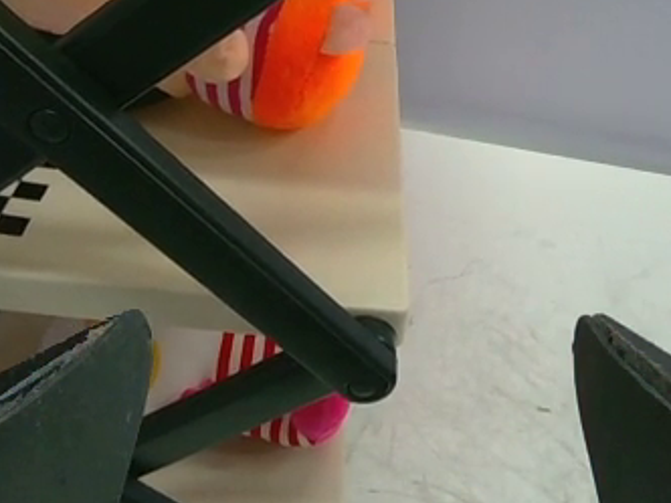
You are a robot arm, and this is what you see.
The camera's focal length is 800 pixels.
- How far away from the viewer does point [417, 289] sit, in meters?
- about 0.660 m
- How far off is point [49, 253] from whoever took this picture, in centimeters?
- about 31.0 cm
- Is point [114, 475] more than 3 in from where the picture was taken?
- yep
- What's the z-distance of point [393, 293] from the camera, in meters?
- about 0.318 m
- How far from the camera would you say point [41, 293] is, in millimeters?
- about 307 mm
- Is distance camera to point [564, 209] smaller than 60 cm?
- nope
